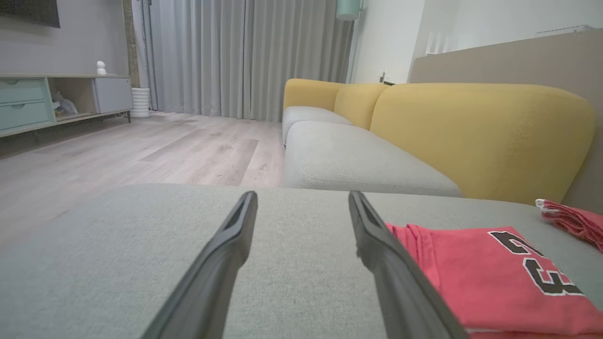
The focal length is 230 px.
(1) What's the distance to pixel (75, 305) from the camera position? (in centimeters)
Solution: about 19.5 cm
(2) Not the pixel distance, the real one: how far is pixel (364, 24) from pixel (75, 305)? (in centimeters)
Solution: about 350.6 cm
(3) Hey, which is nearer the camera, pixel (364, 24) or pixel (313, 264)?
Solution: pixel (313, 264)
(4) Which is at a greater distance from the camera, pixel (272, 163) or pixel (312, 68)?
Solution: pixel (312, 68)
